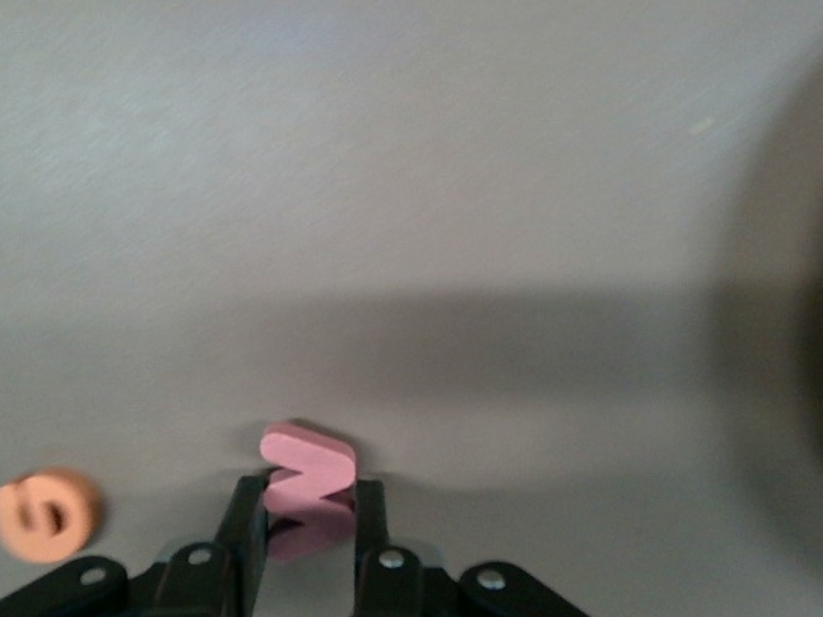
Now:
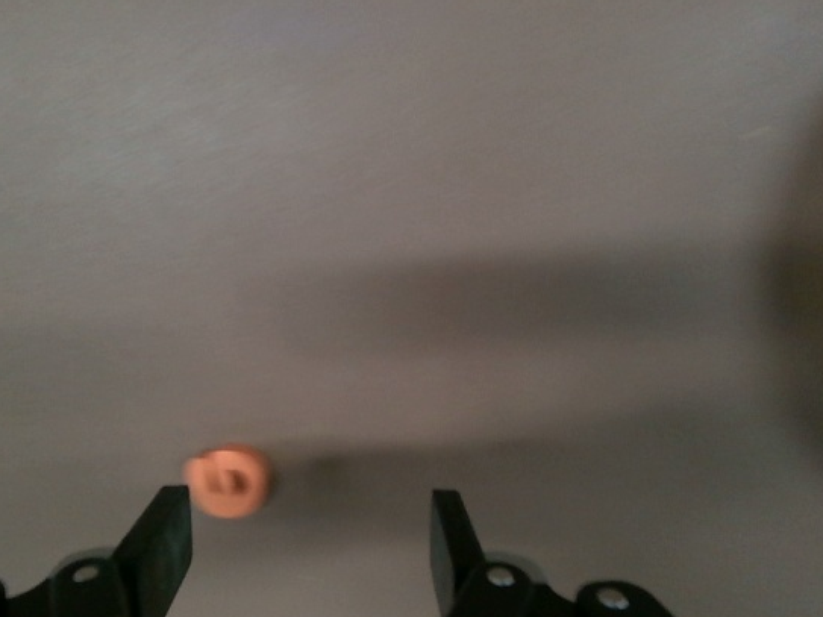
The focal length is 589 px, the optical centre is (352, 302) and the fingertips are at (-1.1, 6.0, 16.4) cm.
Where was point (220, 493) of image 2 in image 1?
[32, 530]
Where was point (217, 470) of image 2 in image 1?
[31, 502]
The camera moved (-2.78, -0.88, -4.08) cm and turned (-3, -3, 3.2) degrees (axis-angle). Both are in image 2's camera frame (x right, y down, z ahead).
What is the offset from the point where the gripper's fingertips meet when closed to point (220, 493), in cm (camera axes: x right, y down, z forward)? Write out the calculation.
Same point in image 1: (32, 530)
Lens distortion: small
Without the rotation = (32, 530) rotated by (3, 3, -3.2) degrees = (88, 506)
Shift in x = 88 − 220 = -132 px
Pixels from centre = 88 − 352 = -264 px
Depth = (focal length × move right − pixels from centre × move ahead) / shift = (589 × (-2.78) − (-264) × (-4.08)) / (-132) = (-1637.42 − 1077.12) / (-132) = -2714.54 / (-132) = 20.6 cm
Right of the camera = (x − centre x) × depth / focal length = (220 − 352) × 20.6 / 589 = -4.6 cm
Down from the camera = (y − centre y) × depth / focal length = (493 − 302) × 20.6 / 589 = 6.7 cm
From the fingertips = (right, down, depth) − fingertips = (-4.6, 6.7, 20.6) − (-1.1, 6.0, 16.4) = (-3.5, 0.7, 4.2) cm
If I closed now, would that point be between the fingertips? no
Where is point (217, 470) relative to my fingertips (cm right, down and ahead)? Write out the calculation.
Same point in image 1: (31, 502)
Lens distortion: small
Without the rotation = (31, 502) rotated by (3, 3, -3.2) degrees = (85, 479)
Shift in x = 85 − 217 = -132 px
Pixels from centre = 85 − 352 = -267 px
Depth = (focal length × move right − pixels from centre × move ahead) / shift = (589 × (-2.78) − (-267) × (-4.08)) / (-132) = (-1637.42 − 1089.36) / (-132) = -2726.78 / (-132) = 20.7 cm
Right of the camera = (x − centre x) × depth / focal length = (217 − 352) × 20.7 / 589 = -4.7 cm
Down from the camera = (y − centre y) × depth / focal length = (470 − 302) × 20.7 / 589 = 5.9 cm
From the fingertips = (right, down, depth) − fingertips = (-4.7, 5.9, 20.7) − (-1.1, 6.0, 16.4) = (-3.6, -0.1, 4.3) cm
If I closed now, would that point be between the fingertips? no
